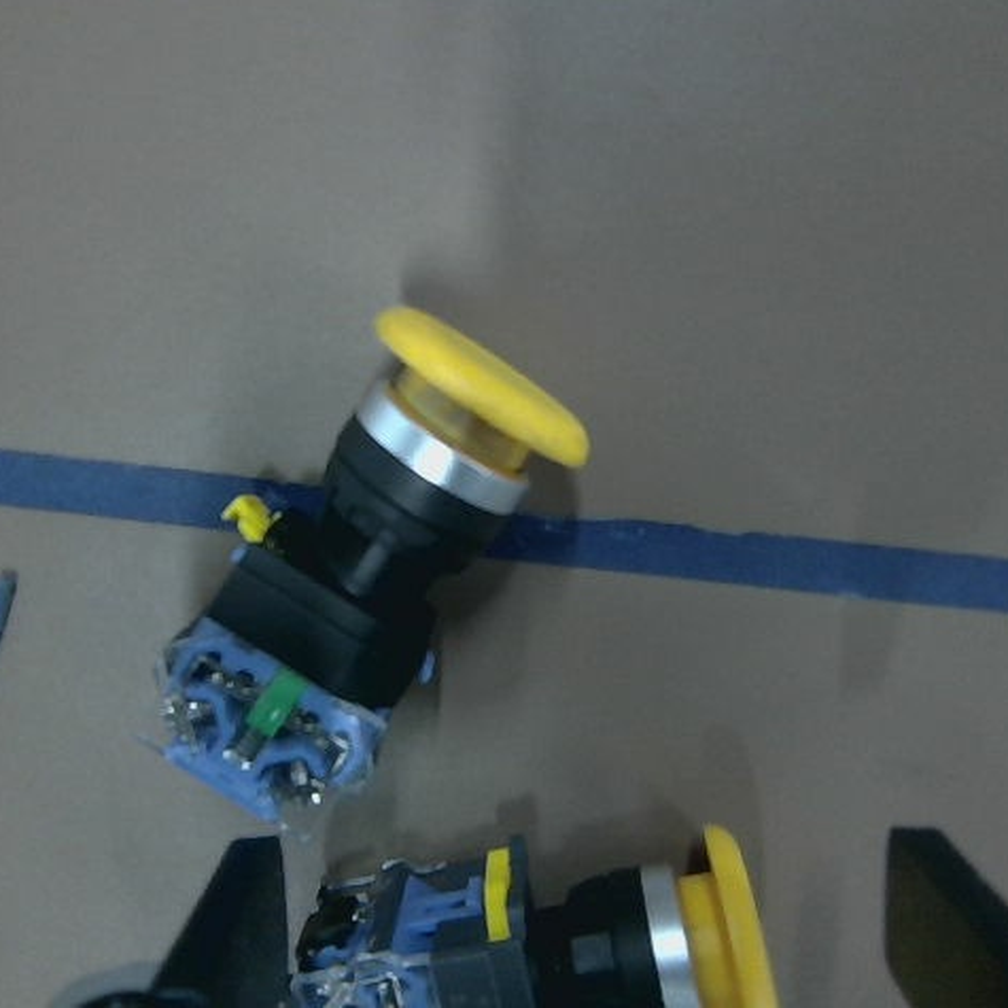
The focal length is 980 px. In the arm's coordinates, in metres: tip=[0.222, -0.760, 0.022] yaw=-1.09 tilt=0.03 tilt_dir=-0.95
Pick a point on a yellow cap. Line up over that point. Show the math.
Yellow cap: pixel (444, 359)
Spot straight below the gripper: (563, 792)
Offset right in the picture ≈ -0.019 m
Offset up in the picture ≈ 0.081 m
Picture right, in the arm's axes = (cos(yaw), sin(yaw)) = (cos(-1.09), sin(-1.09)) = (0.462, -0.887)
Picture up, in the arm's axes = (-sin(yaw), cos(yaw)) = (0.887, 0.462)
Move = offset right · picture right + offset up · picture up = -0.019 · (0.462, -0.887) + 0.081 · (0.887, 0.462) = (0.063, 0.054) m
Target = tip + move = (0.222, -0.760) + (0.063, 0.054) = (0.285, -0.706) m
Length of the move = √(0.063² + 0.054²) = 0.083 m
Lined up before moving (within 0.02 m)? 0.083 ≥ 0.02, so no
